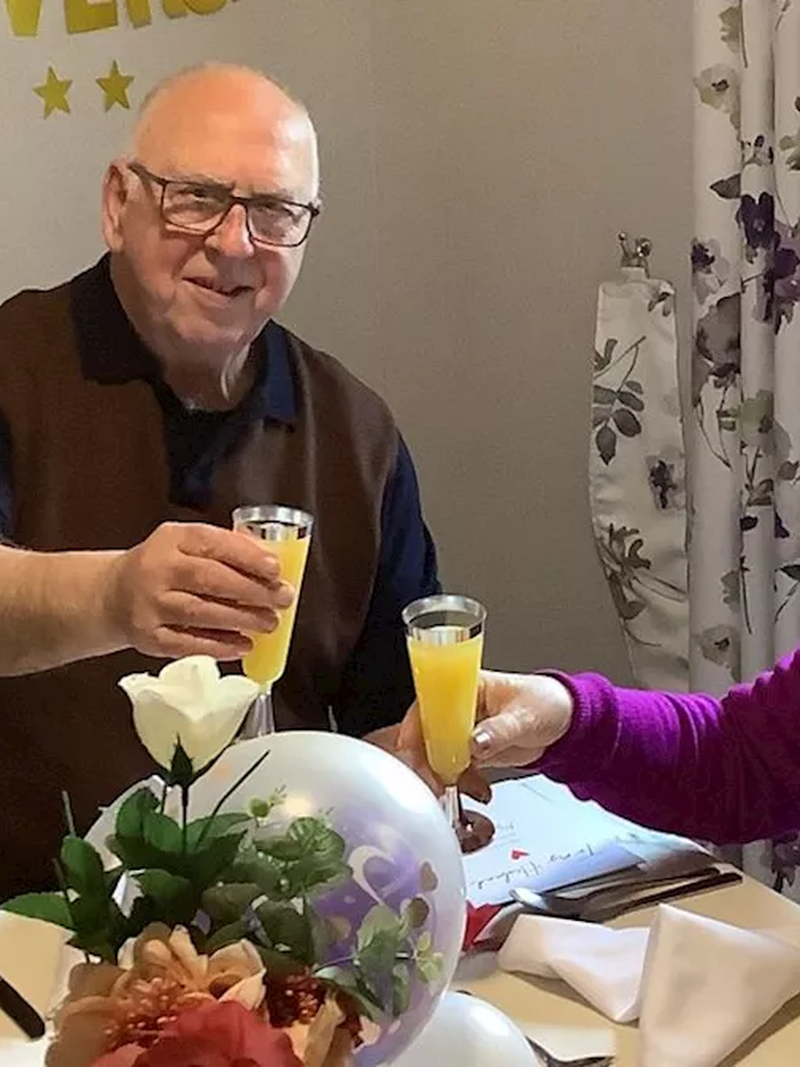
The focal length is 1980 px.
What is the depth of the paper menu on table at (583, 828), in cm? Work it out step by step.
Endpoints: (475, 906), (701, 846)
True span ≈ 20.5 cm
Span in the image = √((701 - 475)² + (906 - 846)²) = 234 px
Depth = focal length × true span / span in the image = 1980 × 20.5 / 234 = 173.5 cm
